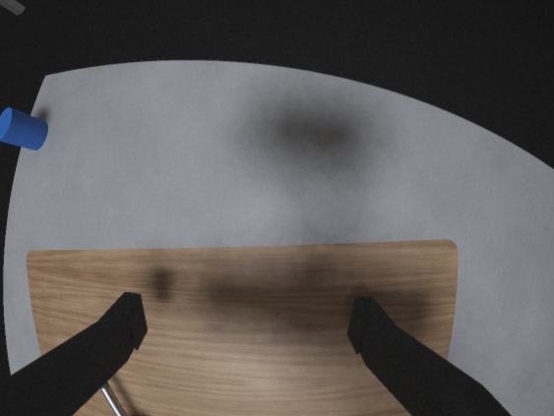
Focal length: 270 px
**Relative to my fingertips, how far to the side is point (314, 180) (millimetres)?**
Around 35 millimetres to the right.

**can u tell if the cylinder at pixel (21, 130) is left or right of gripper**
Should be left.

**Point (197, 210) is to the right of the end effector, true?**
no

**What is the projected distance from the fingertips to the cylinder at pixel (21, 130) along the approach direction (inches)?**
2.2 inches forward.

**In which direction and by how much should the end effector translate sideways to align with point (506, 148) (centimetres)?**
I'd say 16.8 centimetres to the right.

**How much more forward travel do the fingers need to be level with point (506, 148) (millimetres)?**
Something like 20 millimetres.

